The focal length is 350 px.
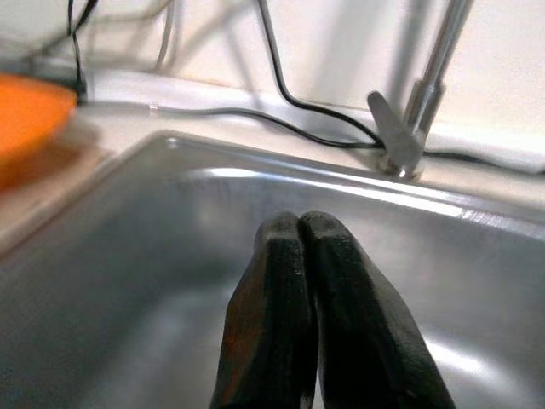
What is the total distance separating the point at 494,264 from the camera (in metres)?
0.312

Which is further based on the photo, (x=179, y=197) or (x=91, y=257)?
(x=179, y=197)

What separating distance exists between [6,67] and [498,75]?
0.570 metres

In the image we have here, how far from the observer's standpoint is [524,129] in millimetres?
356

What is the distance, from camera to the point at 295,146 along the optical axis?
37.7 centimetres

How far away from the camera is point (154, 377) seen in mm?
330

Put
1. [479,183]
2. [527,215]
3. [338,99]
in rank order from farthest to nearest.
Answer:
1. [338,99]
2. [479,183]
3. [527,215]

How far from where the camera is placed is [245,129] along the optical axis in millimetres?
402

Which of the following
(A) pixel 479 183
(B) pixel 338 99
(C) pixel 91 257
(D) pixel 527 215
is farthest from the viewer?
(B) pixel 338 99

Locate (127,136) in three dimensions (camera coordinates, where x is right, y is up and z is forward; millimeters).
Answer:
(-155, 68, 366)

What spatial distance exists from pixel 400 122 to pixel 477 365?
0.901 ft

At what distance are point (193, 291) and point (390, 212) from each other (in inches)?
8.88

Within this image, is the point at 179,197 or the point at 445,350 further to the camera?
the point at 445,350

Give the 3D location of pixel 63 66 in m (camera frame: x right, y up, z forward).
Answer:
(-0.257, 0.164, 0.418)

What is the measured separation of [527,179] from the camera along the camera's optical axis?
354 millimetres

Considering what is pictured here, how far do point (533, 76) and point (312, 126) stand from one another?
22.0 cm

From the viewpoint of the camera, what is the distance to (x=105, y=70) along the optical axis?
43.6cm

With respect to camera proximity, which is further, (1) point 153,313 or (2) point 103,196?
(1) point 153,313

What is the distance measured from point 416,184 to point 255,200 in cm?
15.7

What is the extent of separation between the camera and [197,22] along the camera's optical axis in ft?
1.253

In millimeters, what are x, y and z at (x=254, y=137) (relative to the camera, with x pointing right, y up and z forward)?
(-20, 70, 387)

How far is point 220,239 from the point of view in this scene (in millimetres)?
362

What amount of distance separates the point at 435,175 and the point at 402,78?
108 mm
